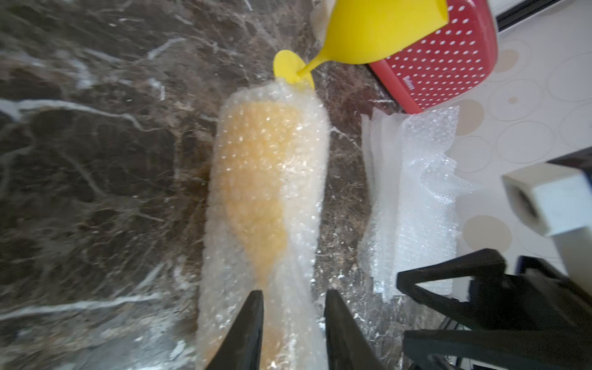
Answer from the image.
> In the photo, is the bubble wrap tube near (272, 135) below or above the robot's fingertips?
Above.
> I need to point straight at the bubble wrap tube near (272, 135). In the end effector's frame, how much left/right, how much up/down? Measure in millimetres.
Left: 15 mm, up: 51 mm.
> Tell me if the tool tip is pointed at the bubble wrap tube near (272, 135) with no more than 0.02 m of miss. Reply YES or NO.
NO.
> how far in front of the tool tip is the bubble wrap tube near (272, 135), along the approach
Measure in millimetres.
83 mm.
